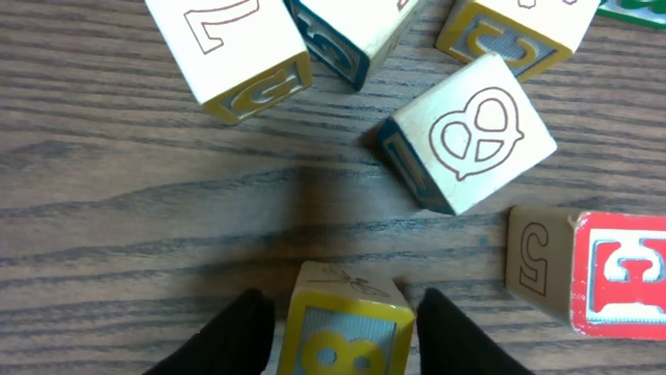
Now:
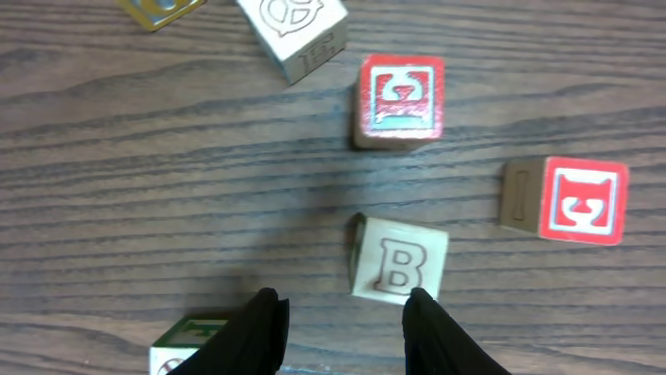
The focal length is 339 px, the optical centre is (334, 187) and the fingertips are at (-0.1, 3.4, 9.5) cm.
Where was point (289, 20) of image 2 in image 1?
[473, 155]
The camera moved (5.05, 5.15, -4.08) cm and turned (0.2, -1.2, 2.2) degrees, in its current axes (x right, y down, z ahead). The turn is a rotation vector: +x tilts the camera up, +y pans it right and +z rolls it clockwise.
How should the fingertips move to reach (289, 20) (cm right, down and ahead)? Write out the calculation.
Match in image 1: (473, 155)
Lens distortion: small
Corrected for the turn = (473, 155) rotated by (-0.2, 1.2, -2.2) degrees = (480, 150)
Shift in x = 480 - 289 = 191 px
Pixels from centre = 480 - 334 = 146 px
Depth = (focal length * move right - pixels from centre * move ahead) / shift = (339 * 5.05 - 146 * (-4.08)) / 191 = (1711.95 - (-595.68)) / 191 = 2307.63 / 191 = 12.1 cm
Right of the camera = (x - centre x) * depth / focal length = (289 - 334) * 12.1 / 339 = -1.6 cm
Down from the camera = (y - centre y) * depth / focal length = (20 - 187) * 12.1 / 339 = -6.0 cm
Offset = (right, down, depth) - fingertips = (-1.6, -6.0, 12.1) - (-0.1, 3.4, 9.5) = (-1.5, -9.4, 2.6) cm
Between the fingers? no
